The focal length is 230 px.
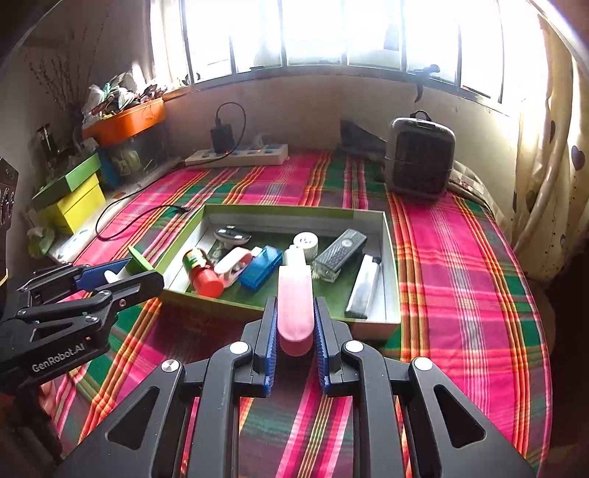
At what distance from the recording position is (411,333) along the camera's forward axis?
7.00 inches

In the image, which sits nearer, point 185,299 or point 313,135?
point 185,299

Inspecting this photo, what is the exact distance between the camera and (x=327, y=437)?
0.12 m

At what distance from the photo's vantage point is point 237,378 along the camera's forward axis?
6.7 cm

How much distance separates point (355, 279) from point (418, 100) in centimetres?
43.7

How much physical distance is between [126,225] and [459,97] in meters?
0.77

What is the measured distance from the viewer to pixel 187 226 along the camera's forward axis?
263mm

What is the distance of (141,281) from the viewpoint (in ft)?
0.40

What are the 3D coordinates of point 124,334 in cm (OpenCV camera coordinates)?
(-18.9, 9.9, 18.8)

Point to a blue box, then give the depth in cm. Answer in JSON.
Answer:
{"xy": [259, 266], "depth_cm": 23.0}

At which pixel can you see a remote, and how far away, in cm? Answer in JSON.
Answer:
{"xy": [340, 248], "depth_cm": 23.2}

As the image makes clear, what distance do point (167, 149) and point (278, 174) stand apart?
1.461 feet

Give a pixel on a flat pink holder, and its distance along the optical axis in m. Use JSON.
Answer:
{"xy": [295, 297], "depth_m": 0.109}

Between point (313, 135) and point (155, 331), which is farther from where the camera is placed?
point (313, 135)

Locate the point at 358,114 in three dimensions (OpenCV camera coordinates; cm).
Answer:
(14.9, -30.3, 44.1)

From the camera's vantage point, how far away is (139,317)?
0.21 meters

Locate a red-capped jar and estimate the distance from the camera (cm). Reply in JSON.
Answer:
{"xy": [200, 270], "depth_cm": 21.0}

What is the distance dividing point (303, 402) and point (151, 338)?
16.2cm

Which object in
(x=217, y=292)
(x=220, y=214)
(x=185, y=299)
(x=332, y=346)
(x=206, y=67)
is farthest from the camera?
(x=206, y=67)

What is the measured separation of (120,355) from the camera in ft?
0.55

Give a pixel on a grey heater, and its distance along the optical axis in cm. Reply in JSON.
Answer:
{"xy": [419, 157], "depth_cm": 29.6}

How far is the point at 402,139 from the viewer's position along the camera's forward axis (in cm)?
29.2
